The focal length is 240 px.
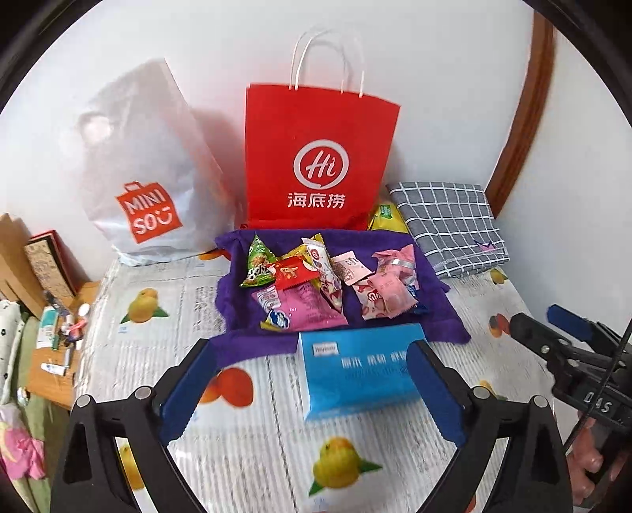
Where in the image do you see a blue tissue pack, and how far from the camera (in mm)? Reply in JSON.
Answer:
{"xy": [362, 371], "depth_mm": 230}

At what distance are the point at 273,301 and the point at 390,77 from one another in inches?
17.98

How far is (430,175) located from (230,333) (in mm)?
558

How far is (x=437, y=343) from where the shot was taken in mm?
329

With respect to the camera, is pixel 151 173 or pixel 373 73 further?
pixel 373 73

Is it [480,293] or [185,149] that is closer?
[185,149]

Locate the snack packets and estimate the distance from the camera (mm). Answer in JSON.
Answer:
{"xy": [316, 282], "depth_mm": 315}

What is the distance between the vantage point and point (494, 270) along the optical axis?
19.02 inches

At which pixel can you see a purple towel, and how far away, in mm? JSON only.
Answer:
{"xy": [442, 312], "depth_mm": 338}

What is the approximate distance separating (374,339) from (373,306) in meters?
0.088

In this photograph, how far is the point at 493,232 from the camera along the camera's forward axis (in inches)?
20.54

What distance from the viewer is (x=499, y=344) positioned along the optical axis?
33.3 centimetres

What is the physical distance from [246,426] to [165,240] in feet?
0.954

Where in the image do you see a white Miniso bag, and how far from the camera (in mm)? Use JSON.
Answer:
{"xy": [146, 178], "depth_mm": 247}

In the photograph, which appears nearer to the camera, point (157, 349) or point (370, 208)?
point (157, 349)

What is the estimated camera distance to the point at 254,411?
24.0 centimetres

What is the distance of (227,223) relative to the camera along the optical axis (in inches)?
15.42

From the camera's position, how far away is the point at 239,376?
0.267 metres

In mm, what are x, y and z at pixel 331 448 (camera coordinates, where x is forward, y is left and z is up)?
(219, -22, -194)

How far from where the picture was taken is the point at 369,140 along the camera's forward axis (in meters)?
0.322

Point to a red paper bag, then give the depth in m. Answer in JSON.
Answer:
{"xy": [320, 158], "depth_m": 0.332}

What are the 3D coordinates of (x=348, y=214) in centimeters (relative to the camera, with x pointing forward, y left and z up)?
(42.0, -6.4, 10.6)
